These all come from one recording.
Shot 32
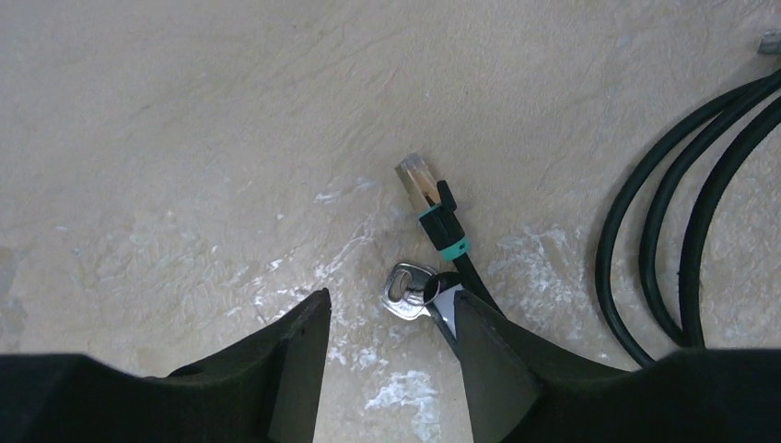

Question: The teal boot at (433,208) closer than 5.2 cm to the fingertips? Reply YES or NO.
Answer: YES

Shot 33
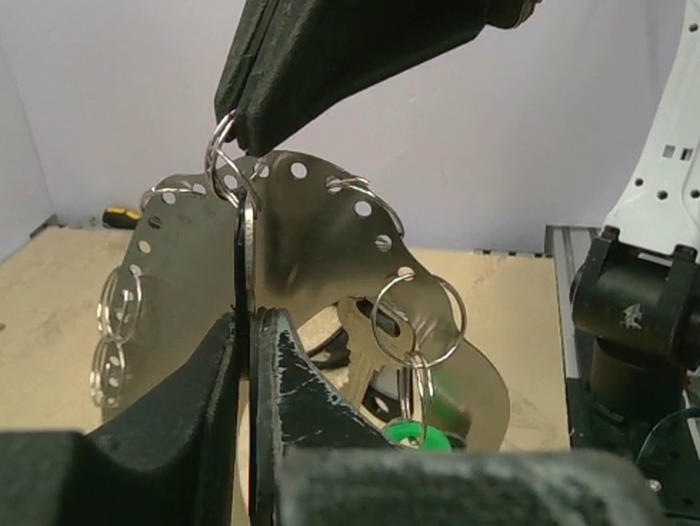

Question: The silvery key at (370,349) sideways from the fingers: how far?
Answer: Around 2.9 cm to the right.

